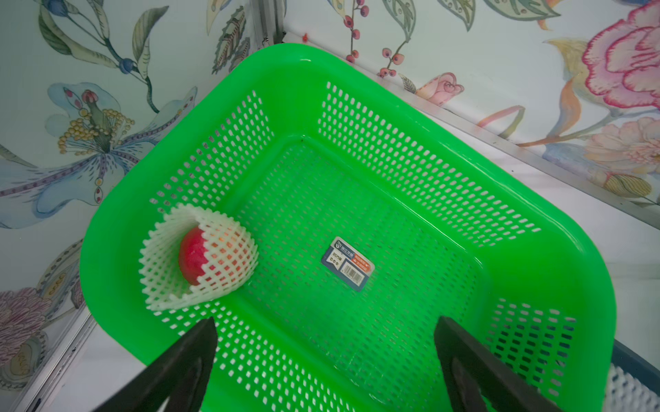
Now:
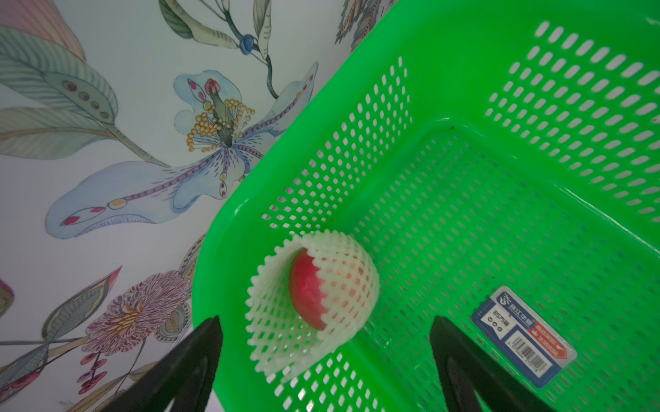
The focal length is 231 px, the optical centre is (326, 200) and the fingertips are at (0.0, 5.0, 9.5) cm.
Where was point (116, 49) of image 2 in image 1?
out of view
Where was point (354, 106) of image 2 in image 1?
[223, 120]
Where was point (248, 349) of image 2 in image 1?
[142, 297]
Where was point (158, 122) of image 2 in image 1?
[27, 123]
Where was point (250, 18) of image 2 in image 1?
[129, 46]
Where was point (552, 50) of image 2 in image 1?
[336, 97]
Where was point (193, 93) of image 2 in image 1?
[68, 100]
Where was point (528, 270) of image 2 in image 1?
[349, 224]
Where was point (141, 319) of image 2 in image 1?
out of view
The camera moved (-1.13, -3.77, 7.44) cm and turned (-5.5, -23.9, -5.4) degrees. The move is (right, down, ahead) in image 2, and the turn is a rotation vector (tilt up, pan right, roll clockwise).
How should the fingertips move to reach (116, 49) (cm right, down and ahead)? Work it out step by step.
Match in image 1: out of view, so can't triangulate
Depth by eye ≈ 11.8 cm
Right of the camera ≈ -10.8 cm
Down from the camera ≈ -7.3 cm
From the fingertips = (right, down, depth) - fingertips = (-10.8, -7.3, 11.8) - (0.0, 5.0, 9.5) = (-10.8, -12.3, 2.3) cm
Between the fingers? no
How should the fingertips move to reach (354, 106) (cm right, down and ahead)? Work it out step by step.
Match in image 1: (223, 120)
Lens distortion: small
Without the rotation = (223, 120) rotated by (5.5, 23.9, 5.4) degrees = (332, 97)
Disparity in x = 332 - 354 = -22 px
Pixels from centre = 332 - 326 = 6 px
Depth = (focal length · move right - pixels from centre · move ahead) / disparity = (231 · (-1.13) - 6 · 7.44) / (-22) = (-261.03 - 44.64) / (-22) = -305.67 / (-22) = 13.9 cm
Right of the camera ≈ 1.7 cm
Down from the camera ≈ -5.3 cm
From the fingertips = (right, down, depth) - fingertips = (1.7, -5.3, 13.9) - (0.0, 5.0, 9.5) = (1.7, -10.3, 4.4) cm
Between the fingers? no
